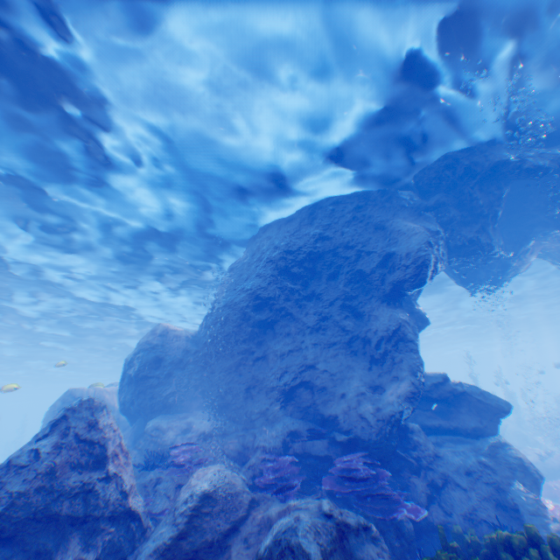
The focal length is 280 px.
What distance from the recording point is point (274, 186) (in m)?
11.4

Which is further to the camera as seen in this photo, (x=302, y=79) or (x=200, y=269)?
(x=200, y=269)

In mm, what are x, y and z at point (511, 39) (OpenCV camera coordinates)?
(6096, -6326, 7375)

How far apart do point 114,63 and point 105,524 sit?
1041 cm

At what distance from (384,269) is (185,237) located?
9472mm

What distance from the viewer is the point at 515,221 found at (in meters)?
12.8

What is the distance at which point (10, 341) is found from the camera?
2650 cm

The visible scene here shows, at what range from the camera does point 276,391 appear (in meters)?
10.1

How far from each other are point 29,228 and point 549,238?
2421 cm

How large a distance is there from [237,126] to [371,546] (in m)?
10.9

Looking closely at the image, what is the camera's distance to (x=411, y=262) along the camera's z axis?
33.2ft

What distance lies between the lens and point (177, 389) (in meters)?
10.8

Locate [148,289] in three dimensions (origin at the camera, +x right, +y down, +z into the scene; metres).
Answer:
(-8.89, 0.62, 18.91)

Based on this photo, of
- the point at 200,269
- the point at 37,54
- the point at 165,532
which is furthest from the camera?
the point at 200,269

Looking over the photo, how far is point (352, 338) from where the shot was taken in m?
10.8

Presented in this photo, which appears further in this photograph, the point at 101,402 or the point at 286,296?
the point at 286,296

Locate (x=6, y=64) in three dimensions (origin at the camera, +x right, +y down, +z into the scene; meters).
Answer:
(-6.74, -5.32, 6.91)

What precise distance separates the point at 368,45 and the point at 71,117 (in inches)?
337

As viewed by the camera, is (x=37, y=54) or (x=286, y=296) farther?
(x=286, y=296)

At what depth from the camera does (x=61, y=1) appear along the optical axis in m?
5.98

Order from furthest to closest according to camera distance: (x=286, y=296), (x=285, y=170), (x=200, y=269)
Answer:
(x=200, y=269) > (x=286, y=296) > (x=285, y=170)

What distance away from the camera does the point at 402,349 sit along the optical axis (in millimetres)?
9836

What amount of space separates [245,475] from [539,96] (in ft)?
48.2
